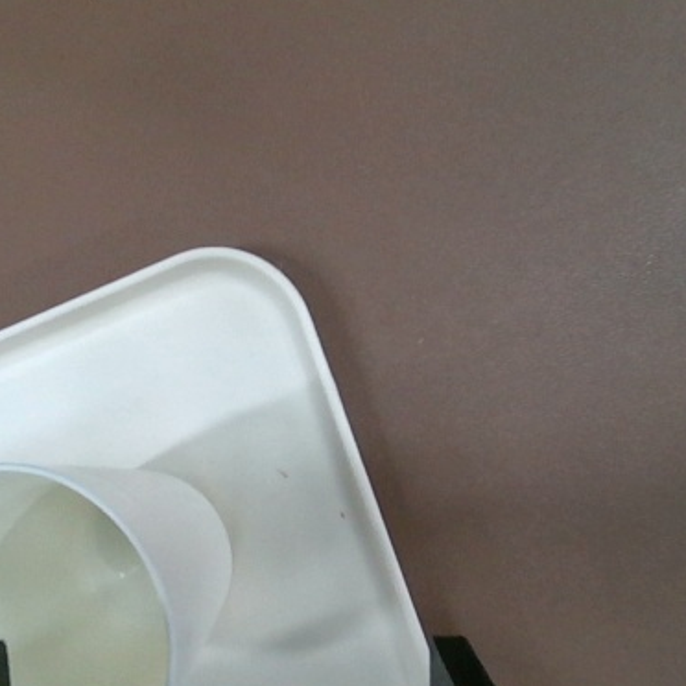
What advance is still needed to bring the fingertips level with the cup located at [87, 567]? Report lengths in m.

0.067 meters

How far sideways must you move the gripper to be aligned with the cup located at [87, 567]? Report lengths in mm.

46 millimeters to the left

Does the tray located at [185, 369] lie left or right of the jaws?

left

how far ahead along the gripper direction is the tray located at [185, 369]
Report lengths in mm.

78 millimeters

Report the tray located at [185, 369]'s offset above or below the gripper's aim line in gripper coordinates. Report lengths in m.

0.058 meters up

